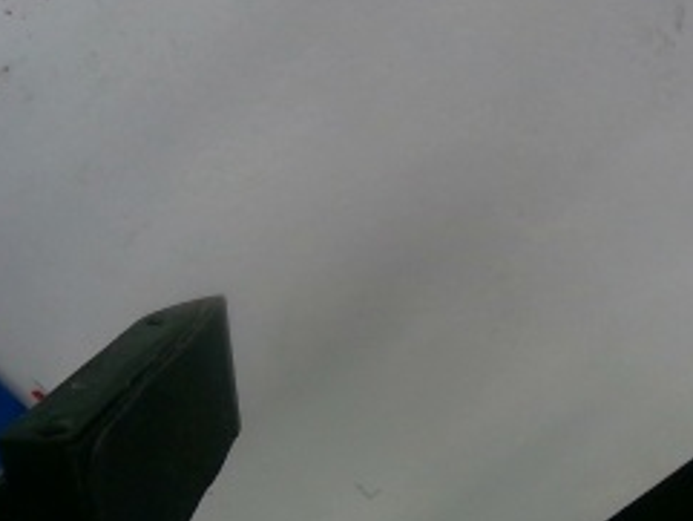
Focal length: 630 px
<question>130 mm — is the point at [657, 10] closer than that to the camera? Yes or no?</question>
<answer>no</answer>
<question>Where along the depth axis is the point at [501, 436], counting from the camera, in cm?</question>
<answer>19.4 cm</answer>
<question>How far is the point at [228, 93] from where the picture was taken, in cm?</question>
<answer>18.2 cm</answer>
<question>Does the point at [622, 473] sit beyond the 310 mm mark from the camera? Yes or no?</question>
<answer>no</answer>
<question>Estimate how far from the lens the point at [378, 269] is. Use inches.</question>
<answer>7.4 in</answer>
